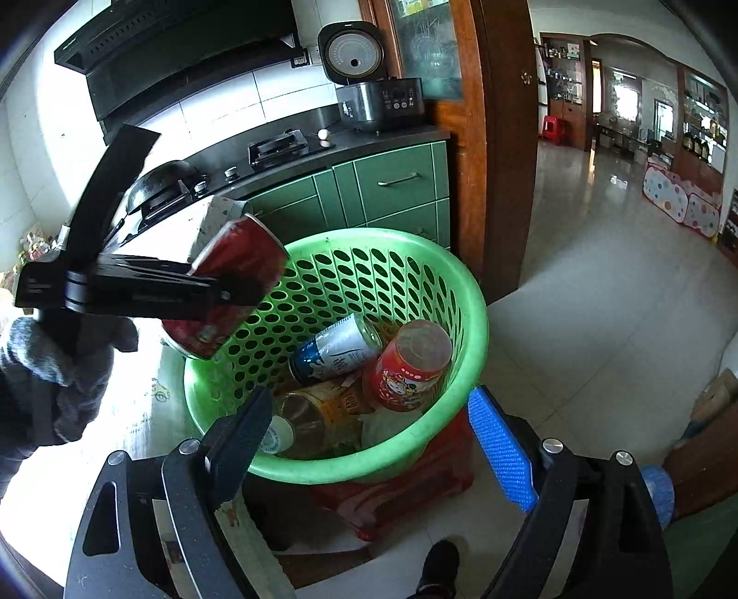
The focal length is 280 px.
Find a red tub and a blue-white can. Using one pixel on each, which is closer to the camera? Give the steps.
Red tub: pixel (411, 364), depth ~ 24.7 cm
Blue-white can: pixel (337, 350), depth ~ 32.9 cm
Depths: 24.7 < 32.9
Closer: red tub
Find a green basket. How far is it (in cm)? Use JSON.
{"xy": [471, 332], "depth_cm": 19.3}
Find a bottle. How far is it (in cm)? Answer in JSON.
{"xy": [314, 415], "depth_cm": 23.8}
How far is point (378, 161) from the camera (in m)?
0.75
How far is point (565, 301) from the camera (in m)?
1.13
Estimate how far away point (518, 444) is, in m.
0.07
